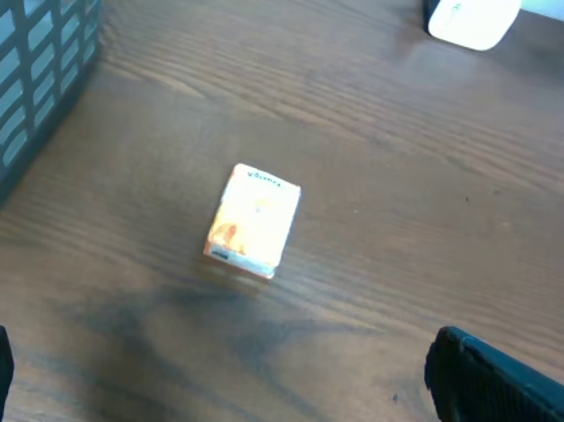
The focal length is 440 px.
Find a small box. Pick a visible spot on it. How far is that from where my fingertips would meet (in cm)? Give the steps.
Where the fingertips would meet: pixel (213, 351), depth ≈ 9.5 cm
Small box: pixel (251, 227), depth ≈ 30.6 cm
Ahead = object depth − fingertip depth = 30.6 − 9.5 = 21.1 cm
Right of the fingertips ≈ 2.4 cm
Down from the fingertips ≈ -1.3 cm
Total distance = √(ahead² + right² + down²) = √(21.1² + 2.4² + (-1.3)²) = 21.3 cm
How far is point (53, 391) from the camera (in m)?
0.251
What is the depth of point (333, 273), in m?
0.327
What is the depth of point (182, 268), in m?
0.306
